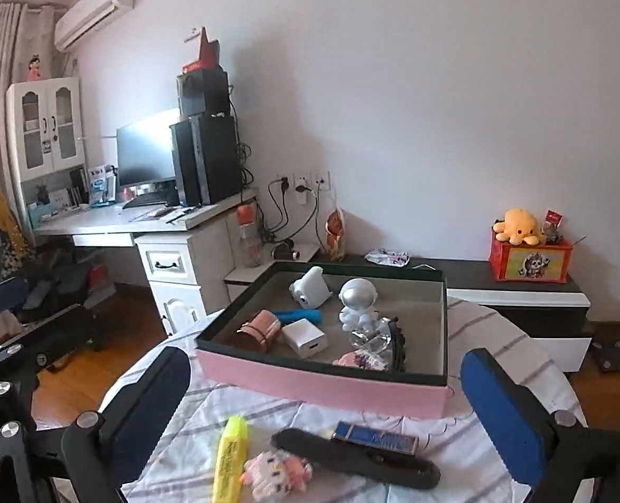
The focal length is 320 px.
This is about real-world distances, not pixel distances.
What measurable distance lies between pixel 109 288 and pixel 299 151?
1828 mm

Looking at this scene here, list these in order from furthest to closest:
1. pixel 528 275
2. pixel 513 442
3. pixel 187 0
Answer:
pixel 187 0, pixel 528 275, pixel 513 442

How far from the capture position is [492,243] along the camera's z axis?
1.192 meters

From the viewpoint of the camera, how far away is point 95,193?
6.066 feet

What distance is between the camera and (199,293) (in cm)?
116.0

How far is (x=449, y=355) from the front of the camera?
0.351 meters

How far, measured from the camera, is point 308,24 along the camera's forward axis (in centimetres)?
116.9

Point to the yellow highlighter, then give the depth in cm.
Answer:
(229,461), 23.4 cm

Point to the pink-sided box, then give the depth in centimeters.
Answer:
(319, 385), 29.9 centimeters

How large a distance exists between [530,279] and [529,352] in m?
0.930

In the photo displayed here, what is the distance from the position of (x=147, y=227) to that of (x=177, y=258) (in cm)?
18.0

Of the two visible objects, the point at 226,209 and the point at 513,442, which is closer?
the point at 513,442

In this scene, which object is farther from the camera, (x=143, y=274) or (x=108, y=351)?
(x=143, y=274)

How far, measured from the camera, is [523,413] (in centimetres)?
6.3

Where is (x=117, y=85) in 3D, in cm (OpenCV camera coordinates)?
(-122.5, -104.7, 159.0)

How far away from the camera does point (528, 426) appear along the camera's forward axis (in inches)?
2.29

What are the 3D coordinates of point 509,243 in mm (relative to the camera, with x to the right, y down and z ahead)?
(732, -35, 1037)

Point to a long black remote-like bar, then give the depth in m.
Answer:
(356, 461), 0.216 m

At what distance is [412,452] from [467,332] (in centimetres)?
21.0

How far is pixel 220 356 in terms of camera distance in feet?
1.104
